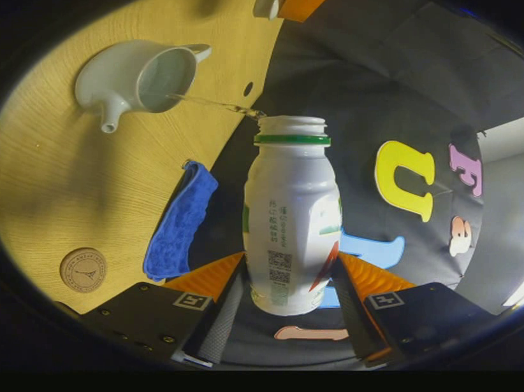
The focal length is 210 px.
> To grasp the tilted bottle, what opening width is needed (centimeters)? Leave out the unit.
5.2
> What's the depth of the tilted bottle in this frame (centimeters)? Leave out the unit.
9.7
